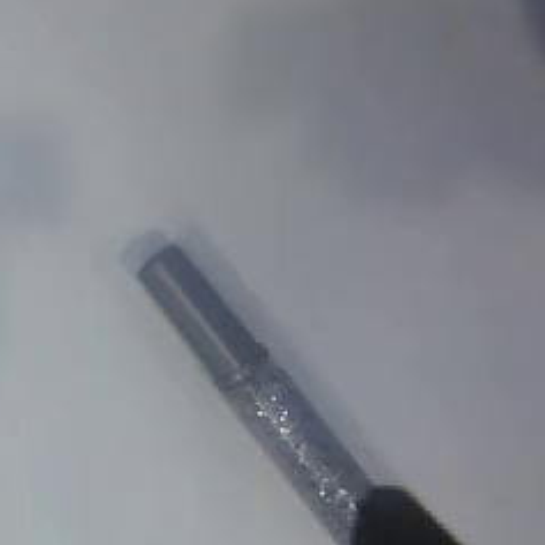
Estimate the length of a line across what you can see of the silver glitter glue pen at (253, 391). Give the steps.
Real size ≈ 1.4 cm
Edge pixels: (233, 407), (283, 368)
Size in pixels = √((283 - 233)² + (407 - 368)²) = 63 px
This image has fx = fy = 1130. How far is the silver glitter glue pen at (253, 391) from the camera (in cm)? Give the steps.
Distance from the camera = focal length · real size / size in pixels = 1130 · 1.4 / 63 = 25.1 cm
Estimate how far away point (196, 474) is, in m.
0.256
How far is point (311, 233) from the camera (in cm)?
25.6
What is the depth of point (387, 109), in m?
0.256
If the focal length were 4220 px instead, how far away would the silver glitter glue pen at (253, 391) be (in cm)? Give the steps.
Distance from the camera = focal length · real size / size in pixels = 4220 · 1.4 / 63 = 93.8 cm
